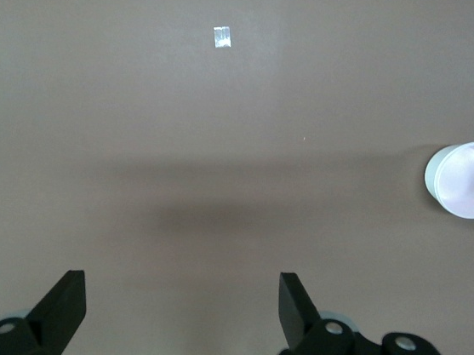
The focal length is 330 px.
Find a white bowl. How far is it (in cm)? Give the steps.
Pixel: (450, 169)
Edge pixels: (449, 146), (449, 211)
Size in the image = 211 − 146 = 65 px
Actual size ≈ 10.4 cm
Distance = focal length × actual size / size in the image = 330 × 10.4 / 65 = 52.8 cm
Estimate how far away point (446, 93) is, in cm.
51.6
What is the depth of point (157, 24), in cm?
50.4
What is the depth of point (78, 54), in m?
0.52
